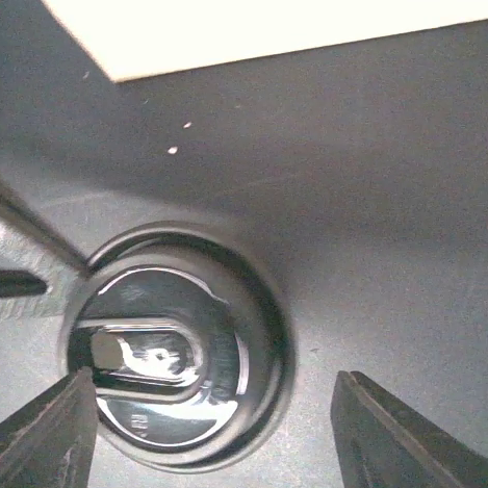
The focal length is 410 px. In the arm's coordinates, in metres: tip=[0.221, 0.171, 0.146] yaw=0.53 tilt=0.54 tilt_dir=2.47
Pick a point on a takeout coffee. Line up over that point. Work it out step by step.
Takeout coffee: pixel (177, 359)
Where the gripper would land: (236, 363)
Gap right in the image ~ -0.020 m
Gap up in the image ~ -0.001 m
Image right, in the arm's axes = (cos(yaw), sin(yaw)) = (cos(0.53), sin(0.53)) = (0.863, 0.506)
Image up, in the arm's axes = (-sin(yaw), cos(yaw)) = (-0.506, 0.863)
Move = gap right * image right + gap up * image up = -0.020 * (0.863, 0.506) + (-0.001) * (-0.506, 0.863) = (-0.017, -0.011) m
Target = tip + move = (0.221, 0.171) + (-0.017, -0.011) = (0.204, 0.160) m
Length of the move = sqrt((-0.017)**2 + (-0.011)**2) = 0.02025 m
Lined up before the move (within 0.02 m)? 0.02025 >= 0.02, so no
